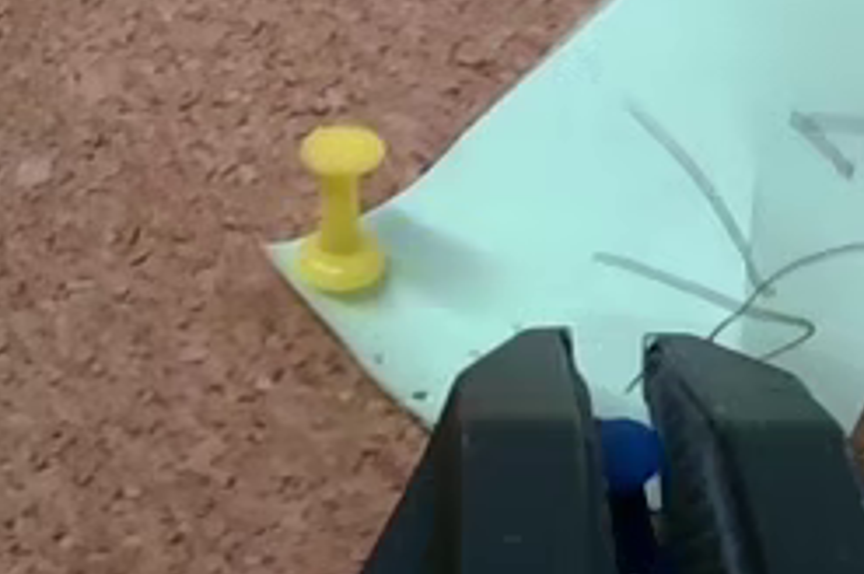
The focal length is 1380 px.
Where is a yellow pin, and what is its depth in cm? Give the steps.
Pixel: (341, 204)
Edges: (342, 127), (342, 295)
Size in the image = 295 - 127 = 168 px
Real size ≈ 1.4 cm
Distance = focal length * real size / size in the image = 1380 * 1.4 / 168 = 11.5 cm
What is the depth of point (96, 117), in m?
0.13
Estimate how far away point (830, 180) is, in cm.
11.2
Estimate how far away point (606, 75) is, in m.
0.13
